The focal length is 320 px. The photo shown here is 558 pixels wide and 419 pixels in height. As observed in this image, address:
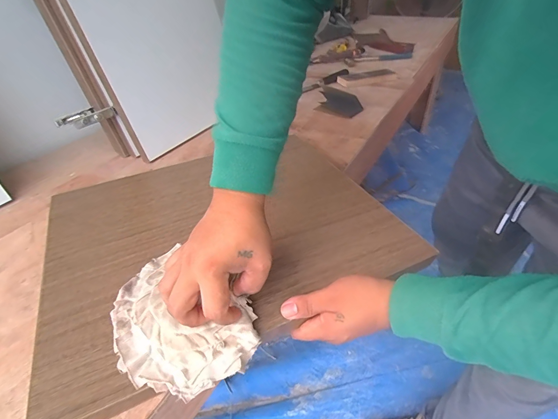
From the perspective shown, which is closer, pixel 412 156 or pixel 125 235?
pixel 125 235

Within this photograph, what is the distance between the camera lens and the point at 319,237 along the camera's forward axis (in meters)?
0.453

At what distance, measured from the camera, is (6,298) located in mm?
414

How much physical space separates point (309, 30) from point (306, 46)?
1.5cm

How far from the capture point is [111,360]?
0.324m

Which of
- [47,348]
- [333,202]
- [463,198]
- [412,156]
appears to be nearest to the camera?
[47,348]

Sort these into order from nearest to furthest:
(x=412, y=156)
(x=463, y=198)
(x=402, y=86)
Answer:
(x=463, y=198)
(x=402, y=86)
(x=412, y=156)

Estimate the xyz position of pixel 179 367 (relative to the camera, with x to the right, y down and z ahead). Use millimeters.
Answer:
(-96, 152, 310)

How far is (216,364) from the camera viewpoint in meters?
0.305

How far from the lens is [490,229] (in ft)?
1.581

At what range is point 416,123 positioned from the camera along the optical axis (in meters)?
2.022

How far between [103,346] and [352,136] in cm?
61.5

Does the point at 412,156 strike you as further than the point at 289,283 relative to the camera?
Yes

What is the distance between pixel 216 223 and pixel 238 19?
0.652ft

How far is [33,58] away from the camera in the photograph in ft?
2.754

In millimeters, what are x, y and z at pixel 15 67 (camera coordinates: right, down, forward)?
(-649, -350, 795)

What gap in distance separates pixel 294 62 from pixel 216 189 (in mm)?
151

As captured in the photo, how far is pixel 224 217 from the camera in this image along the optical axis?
0.317m

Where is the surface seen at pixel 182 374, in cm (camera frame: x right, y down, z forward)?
(-9.1, 15.6, 30.5)

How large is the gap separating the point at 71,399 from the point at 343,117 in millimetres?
738

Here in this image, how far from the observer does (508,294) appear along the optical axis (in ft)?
0.904

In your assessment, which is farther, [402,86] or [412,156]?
[412,156]

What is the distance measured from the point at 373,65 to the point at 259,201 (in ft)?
3.543
